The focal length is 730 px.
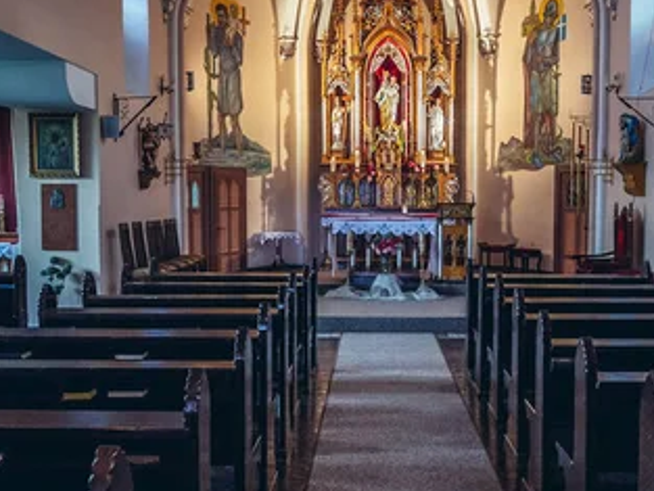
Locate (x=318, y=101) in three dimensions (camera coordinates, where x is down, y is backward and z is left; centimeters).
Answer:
(-312, -1557, 17)

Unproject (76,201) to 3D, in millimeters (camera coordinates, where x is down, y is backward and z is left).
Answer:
(-507, -8403, 2830)

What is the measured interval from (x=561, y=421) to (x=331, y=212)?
9959 mm

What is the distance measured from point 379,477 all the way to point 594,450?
1617 millimetres

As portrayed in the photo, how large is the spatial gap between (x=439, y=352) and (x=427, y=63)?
8453mm

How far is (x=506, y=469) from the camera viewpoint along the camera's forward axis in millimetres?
4550

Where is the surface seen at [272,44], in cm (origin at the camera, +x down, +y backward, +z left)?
(-416, -1497, 111)

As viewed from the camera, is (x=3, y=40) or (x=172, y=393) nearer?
(x=172, y=393)

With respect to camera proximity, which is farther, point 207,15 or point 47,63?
point 207,15

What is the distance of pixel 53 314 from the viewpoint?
454 centimetres

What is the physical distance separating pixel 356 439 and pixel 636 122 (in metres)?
6.27

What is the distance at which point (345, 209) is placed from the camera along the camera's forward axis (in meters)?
14.2

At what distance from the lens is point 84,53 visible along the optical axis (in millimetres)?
8038

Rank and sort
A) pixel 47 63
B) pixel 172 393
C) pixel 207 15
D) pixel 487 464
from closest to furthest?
pixel 172 393
pixel 487 464
pixel 47 63
pixel 207 15

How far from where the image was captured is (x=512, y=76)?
1446 cm

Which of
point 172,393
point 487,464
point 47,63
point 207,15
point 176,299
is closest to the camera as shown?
point 172,393

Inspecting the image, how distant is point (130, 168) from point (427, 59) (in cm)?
751

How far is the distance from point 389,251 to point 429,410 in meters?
7.21

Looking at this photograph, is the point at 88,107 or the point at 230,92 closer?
the point at 88,107

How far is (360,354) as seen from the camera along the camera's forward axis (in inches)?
311

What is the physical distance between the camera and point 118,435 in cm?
234

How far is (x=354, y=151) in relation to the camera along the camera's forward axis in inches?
589

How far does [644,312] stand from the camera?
16.1 feet
